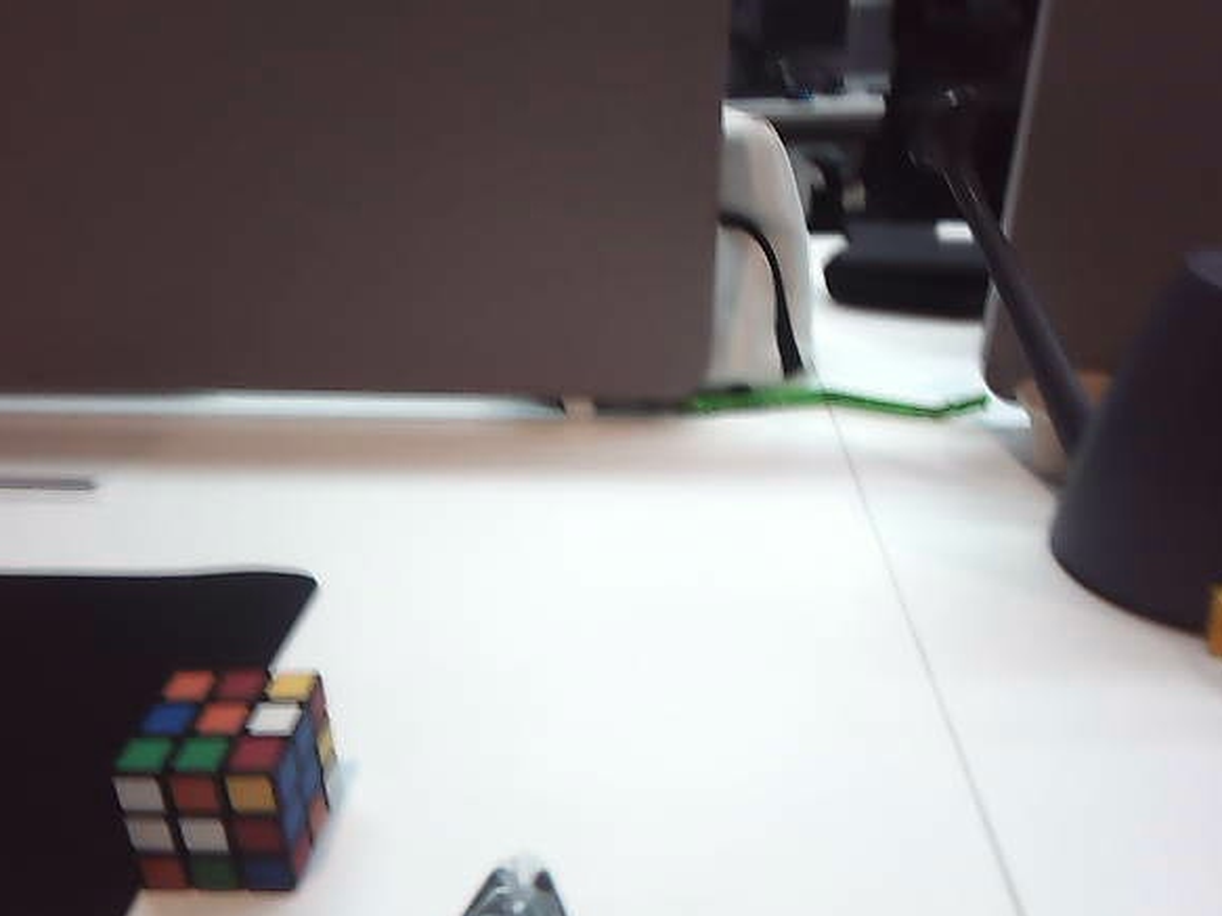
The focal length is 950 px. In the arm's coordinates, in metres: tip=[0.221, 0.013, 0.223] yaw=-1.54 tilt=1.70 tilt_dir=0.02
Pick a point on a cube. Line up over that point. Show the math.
Cube: at (227, 782)
Going straight down, the gripper lands: below the picture
Gap right in the picture ≈ -0.126 m
Gap up in the picture ≈ 0.183 m
Picture right, in the arm's axes = (cos(yaw), sin(yaw)) = (cos(-1.54), sin(-1.54)) = (0.031, -1.000)
Picture up, in the arm's axes = (-sin(yaw), cos(yaw)) = (1.000, 0.031)
Move = gap right × picture right + gap up × picture up = -0.126 × (0.031, -1.000) + 0.183 × (1.000, 0.031) = (0.179, 0.132) m
Target = tip + move = (0.221, 0.013) + (0.179, 0.132) = (0.400, 0.145) m
Length of the move = √(0.179² + 0.132²) = 0.222 m
Lined up already (within 0.02 m)? 0.222 ≥ 0.02, so no
